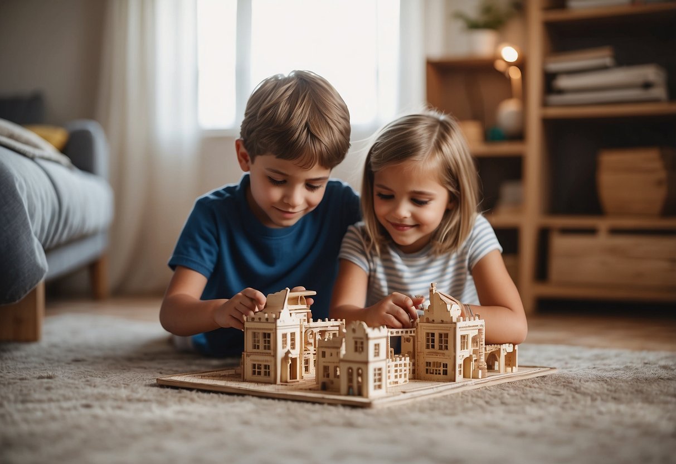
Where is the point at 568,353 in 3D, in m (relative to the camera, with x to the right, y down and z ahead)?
(0.47, 0.25, 1.43)

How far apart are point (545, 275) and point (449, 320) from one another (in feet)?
5.72

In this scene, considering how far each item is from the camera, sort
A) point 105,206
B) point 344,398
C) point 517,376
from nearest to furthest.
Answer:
point 344,398
point 517,376
point 105,206

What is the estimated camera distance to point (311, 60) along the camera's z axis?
2.98 metres

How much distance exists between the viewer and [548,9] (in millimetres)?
2414

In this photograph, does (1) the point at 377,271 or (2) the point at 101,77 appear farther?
(2) the point at 101,77

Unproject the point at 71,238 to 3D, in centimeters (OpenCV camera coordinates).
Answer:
(-78, 2, 204)

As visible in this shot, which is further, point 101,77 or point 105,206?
point 101,77

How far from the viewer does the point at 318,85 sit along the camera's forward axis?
1228 mm

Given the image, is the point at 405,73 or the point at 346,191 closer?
the point at 346,191

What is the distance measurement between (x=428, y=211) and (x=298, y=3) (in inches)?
80.5

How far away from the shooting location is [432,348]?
102 cm

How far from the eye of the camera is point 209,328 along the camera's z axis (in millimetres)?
1141

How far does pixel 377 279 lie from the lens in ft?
4.28

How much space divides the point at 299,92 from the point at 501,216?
4.55 feet

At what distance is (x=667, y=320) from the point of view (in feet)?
7.03

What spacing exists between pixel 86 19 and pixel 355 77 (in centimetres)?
130

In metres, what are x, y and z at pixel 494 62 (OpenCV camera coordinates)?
(0.56, -0.61, 2.51)

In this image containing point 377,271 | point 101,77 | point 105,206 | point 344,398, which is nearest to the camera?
point 344,398

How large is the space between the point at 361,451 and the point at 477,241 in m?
0.69

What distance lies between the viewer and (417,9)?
2789 mm

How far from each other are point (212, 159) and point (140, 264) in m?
0.59

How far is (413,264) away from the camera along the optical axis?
130 cm
